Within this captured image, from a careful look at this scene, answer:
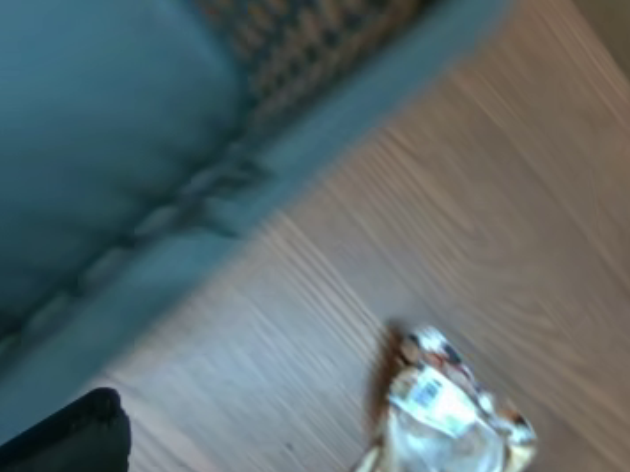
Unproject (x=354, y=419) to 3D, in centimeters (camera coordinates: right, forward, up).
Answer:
(3.2, 44.9, -14.3)

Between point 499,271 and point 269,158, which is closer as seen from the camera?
point 269,158

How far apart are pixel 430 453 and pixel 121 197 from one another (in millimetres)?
291

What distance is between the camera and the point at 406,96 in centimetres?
16.8

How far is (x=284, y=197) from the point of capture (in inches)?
6.14

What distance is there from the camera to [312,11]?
0.988 ft

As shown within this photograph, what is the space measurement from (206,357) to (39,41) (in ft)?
0.781

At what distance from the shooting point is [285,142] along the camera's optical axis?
0.515 feet

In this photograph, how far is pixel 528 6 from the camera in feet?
1.779

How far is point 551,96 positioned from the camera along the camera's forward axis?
538 millimetres

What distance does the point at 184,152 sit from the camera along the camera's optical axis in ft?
1.297

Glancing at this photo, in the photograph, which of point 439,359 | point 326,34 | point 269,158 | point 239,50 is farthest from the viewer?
point 439,359

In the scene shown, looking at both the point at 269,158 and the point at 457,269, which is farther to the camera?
the point at 457,269

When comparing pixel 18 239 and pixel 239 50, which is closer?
pixel 18 239

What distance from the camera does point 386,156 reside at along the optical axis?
0.480 metres

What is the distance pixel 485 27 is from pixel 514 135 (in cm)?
36.9

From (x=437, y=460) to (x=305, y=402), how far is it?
11.1 cm

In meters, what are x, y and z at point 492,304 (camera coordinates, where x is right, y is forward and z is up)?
(0.157, 0.495, -0.061)

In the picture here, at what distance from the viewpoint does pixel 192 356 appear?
420 millimetres

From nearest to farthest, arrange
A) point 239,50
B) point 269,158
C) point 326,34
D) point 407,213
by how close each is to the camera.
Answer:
point 269,158 < point 326,34 < point 239,50 < point 407,213

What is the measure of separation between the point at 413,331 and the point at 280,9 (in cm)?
27.2

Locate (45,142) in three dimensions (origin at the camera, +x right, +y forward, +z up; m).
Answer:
(-0.168, 0.374, 0.059)

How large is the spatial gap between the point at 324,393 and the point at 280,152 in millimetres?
322
